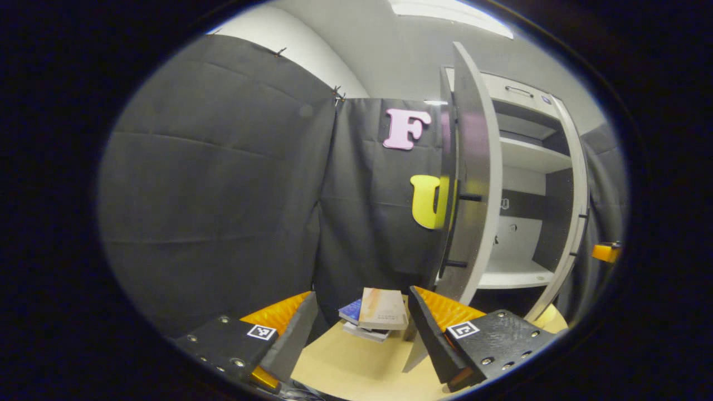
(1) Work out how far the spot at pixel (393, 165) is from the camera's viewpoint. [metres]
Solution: 0.950 metres.
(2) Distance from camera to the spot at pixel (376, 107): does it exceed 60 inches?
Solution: No.
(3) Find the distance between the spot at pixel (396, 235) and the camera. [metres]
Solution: 0.913 metres.
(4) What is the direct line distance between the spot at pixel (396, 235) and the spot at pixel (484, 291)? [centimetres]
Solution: 56.3 centimetres.
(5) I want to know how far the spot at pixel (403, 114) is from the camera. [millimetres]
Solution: 949 millimetres.
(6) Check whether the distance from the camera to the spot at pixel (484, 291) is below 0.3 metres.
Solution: No.
